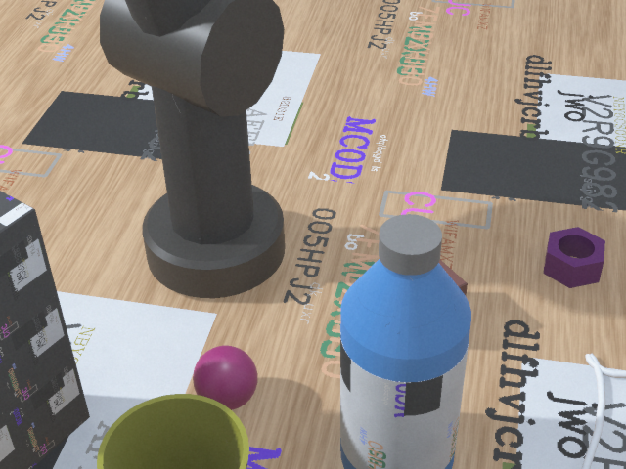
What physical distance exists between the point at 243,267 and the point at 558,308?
21.7cm

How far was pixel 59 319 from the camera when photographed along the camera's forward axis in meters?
0.54

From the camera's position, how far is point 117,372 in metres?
0.62

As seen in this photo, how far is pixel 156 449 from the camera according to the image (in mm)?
523

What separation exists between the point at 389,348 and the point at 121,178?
381 mm

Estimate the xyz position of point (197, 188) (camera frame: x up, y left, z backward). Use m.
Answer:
(0.031, 0.076, -0.633)

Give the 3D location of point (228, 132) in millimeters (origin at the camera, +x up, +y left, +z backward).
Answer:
(65, 54, -612)

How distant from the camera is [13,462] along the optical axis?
0.55m

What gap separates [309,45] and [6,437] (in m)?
0.53

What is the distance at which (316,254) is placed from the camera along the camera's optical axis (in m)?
0.71

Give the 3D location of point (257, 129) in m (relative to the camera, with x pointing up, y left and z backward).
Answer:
(0.091, 0.048, -0.833)

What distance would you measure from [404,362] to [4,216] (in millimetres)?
212

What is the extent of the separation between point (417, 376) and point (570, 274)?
0.23m

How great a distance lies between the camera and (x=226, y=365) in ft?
1.89

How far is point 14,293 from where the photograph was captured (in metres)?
0.50

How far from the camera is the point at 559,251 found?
0.67 meters

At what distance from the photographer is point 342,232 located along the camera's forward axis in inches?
28.59
